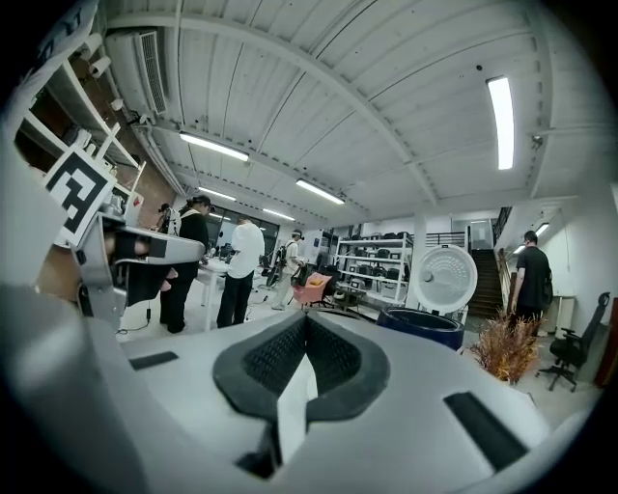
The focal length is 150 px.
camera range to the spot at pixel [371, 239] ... 3.5 m
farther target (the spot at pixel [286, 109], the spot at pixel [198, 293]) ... The spot at pixel [198, 293]
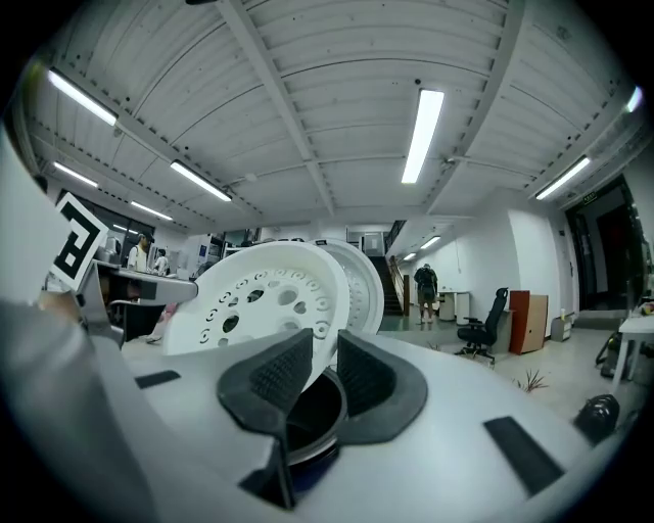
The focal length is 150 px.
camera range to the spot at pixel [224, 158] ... 1.9 m
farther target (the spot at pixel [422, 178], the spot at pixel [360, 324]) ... The spot at pixel [422, 178]
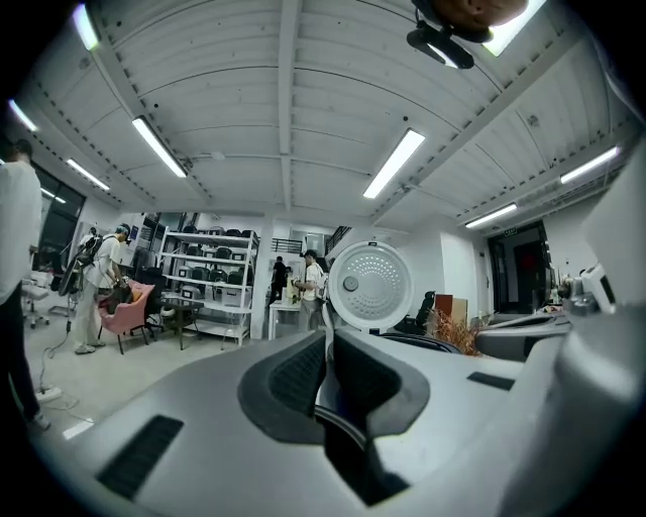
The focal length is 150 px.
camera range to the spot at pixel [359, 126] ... 1.5 m
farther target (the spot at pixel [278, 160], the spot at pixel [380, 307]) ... The spot at pixel [278, 160]
